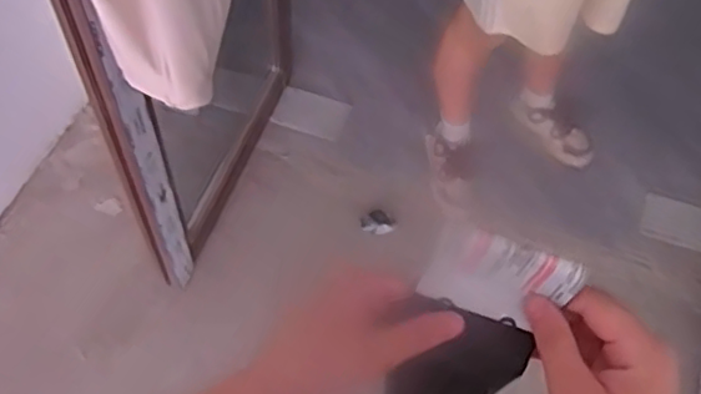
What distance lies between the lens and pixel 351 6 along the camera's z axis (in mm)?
1957

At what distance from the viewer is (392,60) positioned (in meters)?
1.905

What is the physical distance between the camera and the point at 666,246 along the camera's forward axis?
5.815 feet

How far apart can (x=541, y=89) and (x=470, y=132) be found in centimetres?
22.9

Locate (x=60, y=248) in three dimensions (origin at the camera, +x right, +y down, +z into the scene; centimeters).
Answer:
(-69.0, 12.3, 169.5)

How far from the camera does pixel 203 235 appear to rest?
165.3cm

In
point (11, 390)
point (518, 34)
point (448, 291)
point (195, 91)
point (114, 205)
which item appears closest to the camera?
point (448, 291)

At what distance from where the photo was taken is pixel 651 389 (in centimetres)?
33.6

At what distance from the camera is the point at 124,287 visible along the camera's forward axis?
164.6cm

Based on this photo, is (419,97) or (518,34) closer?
(518,34)

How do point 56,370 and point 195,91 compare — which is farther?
point 56,370

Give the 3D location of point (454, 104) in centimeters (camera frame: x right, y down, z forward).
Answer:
(24.4, -21.8, 167.1)

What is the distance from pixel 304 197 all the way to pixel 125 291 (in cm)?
49.0

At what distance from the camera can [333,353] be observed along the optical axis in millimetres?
386

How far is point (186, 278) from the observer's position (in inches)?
62.92

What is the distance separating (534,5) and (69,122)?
1.185 metres

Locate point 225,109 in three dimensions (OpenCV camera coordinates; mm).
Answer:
(-315, -221, 1790)

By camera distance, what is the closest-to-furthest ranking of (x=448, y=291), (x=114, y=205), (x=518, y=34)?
1. (x=448, y=291)
2. (x=518, y=34)
3. (x=114, y=205)

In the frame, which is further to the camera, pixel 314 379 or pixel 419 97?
pixel 419 97

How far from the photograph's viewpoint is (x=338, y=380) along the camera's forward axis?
0.386m

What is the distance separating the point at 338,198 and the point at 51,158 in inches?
29.06

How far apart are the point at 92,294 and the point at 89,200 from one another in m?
0.248

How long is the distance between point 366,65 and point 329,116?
0.167 meters
